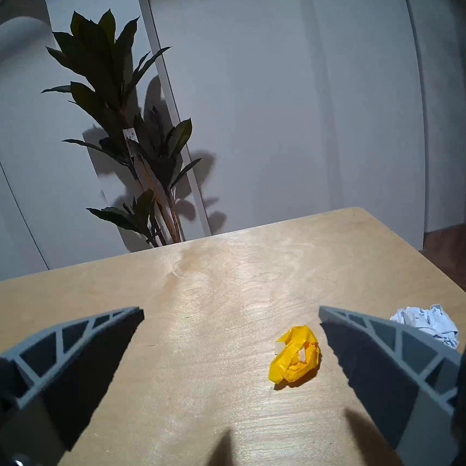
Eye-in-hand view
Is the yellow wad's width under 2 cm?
No
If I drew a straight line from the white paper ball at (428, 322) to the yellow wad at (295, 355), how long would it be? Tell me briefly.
I'd say 10.7 cm.
